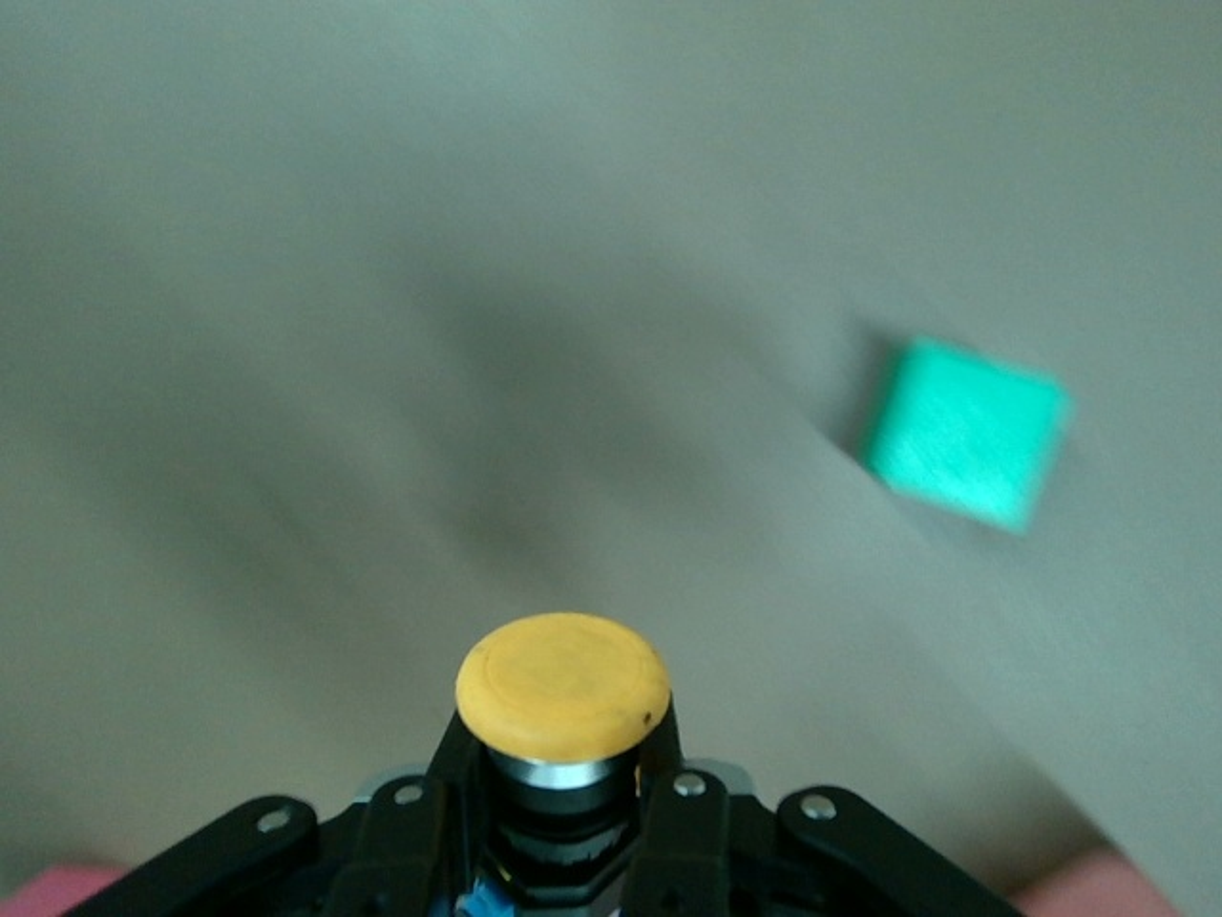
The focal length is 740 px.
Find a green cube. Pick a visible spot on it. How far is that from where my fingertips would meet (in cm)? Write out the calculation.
Where the fingertips would meet: at (566, 730), depth ≈ 16.4 cm
Green cube: at (969, 428), depth ≈ 24.3 cm
Forward = object depth − fingertip depth = 24.3 − 16.4 = 7.9 cm
Right of the fingertips ≈ 12.8 cm
Down from the fingertips ≈ -7.1 cm
Total distance = √(forward² + right² + down²) = √(7.9² + 12.8² + (-7.1)²) = 16.6 cm
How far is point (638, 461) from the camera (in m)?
0.32
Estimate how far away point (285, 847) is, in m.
0.10
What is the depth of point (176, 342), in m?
0.35
